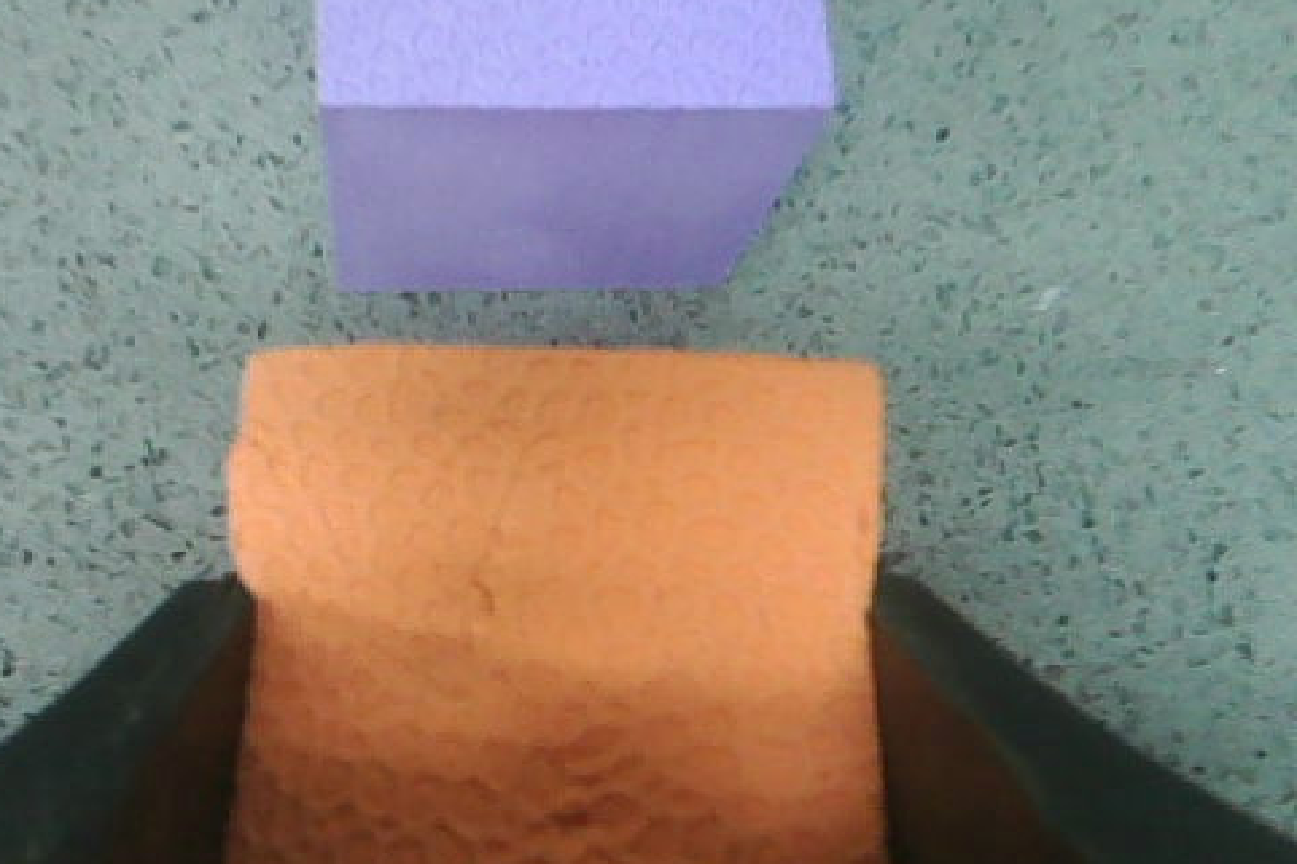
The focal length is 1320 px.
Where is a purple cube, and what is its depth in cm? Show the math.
Pixel: (577, 87)
Edge pixels: (318, 33), (827, 33)
Size in pixels = 827 − 318 = 509 px
Actual size ≈ 5.9 cm
Depth = focal length × actual size ÷ size in pixels = 1320 × 5.9 ÷ 509 = 15.3 cm
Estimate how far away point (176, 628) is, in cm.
10.5
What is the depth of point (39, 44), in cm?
21.3
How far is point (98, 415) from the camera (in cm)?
19.5
